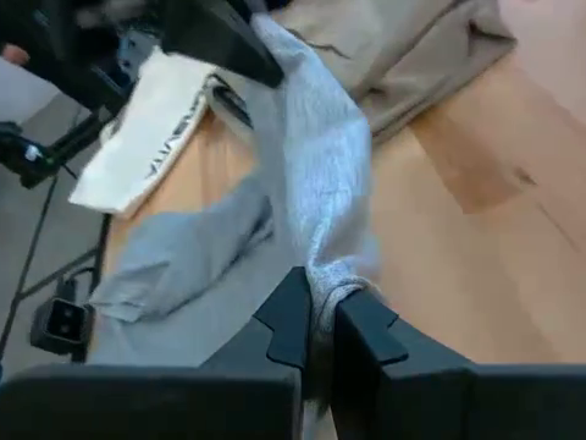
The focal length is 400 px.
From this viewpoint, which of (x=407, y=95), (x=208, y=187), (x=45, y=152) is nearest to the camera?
(x=407, y=95)

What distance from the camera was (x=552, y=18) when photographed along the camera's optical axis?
330mm

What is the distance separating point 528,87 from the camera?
307 mm

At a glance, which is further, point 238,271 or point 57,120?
point 57,120

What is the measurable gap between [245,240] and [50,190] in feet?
10.884

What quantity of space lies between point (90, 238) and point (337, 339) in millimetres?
2546

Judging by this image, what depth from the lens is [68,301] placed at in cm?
42.2

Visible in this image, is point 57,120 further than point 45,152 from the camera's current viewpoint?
Yes

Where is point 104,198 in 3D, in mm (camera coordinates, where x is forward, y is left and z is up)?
(542, 261, 30)

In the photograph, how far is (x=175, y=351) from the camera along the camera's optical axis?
344 mm

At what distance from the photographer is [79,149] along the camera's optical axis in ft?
2.486

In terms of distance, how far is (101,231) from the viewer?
0.537m

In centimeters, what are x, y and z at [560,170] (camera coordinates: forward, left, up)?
(26.0, -17.3, 3.2)

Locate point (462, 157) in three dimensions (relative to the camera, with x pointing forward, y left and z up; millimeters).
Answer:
(304, -127, 48)

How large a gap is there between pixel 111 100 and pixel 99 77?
0.041 m

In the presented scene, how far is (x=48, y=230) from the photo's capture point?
2716 mm

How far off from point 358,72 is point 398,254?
186mm

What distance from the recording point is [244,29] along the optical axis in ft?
0.781

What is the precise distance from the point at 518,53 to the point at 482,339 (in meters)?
0.241

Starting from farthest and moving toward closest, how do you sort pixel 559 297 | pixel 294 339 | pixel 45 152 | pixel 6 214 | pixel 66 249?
pixel 6 214
pixel 66 249
pixel 45 152
pixel 559 297
pixel 294 339

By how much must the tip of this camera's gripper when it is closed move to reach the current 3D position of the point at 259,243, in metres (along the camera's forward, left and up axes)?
(0.244, 0.038, -0.002)

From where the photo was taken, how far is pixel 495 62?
337mm

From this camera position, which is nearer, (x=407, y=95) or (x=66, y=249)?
(x=407, y=95)

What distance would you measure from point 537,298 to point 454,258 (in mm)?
53

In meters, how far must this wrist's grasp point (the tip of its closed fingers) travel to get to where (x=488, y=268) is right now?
0.182

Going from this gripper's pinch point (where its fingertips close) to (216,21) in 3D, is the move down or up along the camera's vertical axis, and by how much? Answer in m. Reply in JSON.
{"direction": "up", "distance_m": 0.135}

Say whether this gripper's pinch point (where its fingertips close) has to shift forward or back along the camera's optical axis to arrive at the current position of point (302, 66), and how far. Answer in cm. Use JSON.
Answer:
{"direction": "forward", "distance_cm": 11.3}
